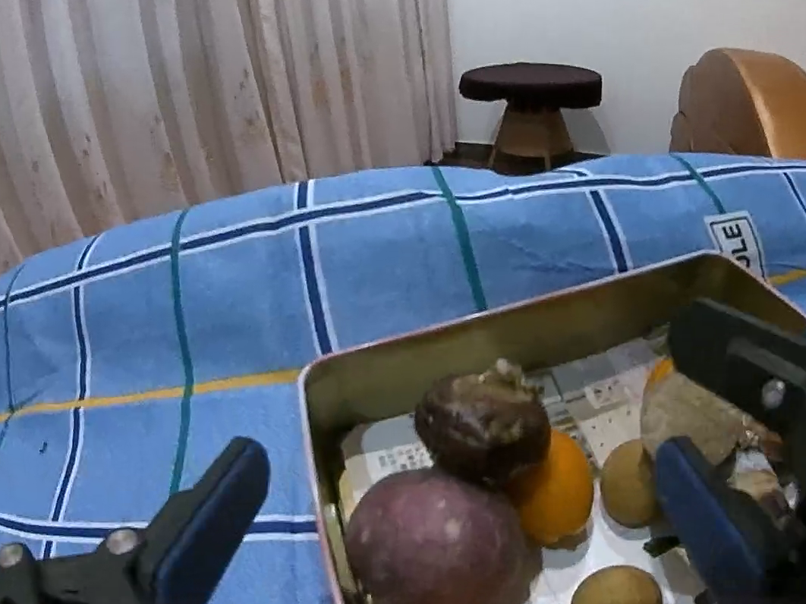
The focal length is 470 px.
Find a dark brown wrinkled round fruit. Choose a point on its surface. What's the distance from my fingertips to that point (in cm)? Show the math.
Where the fingertips would meet: pixel (458, 429), depth ≈ 13.1 cm
Dark brown wrinkled round fruit: pixel (483, 428), depth ≈ 11.6 cm
Forward = object depth - fingertip depth = 11.6 - 13.1 = -1.5 cm
Right of the fingertips ≈ 0.6 cm
Down from the fingertips ≈ -0.4 cm
Total distance = sqrt(forward^2 + right^2 + down^2) = sqrt((-1.5)^2 + 0.6^2 + (-0.4)^2) = 1.7 cm
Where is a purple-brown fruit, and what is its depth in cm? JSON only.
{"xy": [436, 548], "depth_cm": 10.0}
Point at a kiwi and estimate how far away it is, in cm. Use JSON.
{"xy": [618, 603], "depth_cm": 10.5}
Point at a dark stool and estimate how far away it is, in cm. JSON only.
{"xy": [538, 92], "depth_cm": 166.4}
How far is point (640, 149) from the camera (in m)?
2.214
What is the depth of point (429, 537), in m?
0.102
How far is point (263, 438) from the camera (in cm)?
18.7
